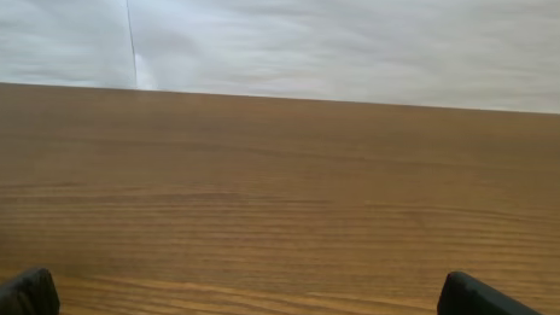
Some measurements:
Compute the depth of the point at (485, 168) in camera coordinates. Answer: 498 mm
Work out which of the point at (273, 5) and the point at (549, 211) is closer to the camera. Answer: The point at (549, 211)
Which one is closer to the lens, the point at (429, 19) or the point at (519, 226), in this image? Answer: The point at (519, 226)
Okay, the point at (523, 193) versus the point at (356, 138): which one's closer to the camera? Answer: The point at (523, 193)
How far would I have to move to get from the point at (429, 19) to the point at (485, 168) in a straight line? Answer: 226 mm
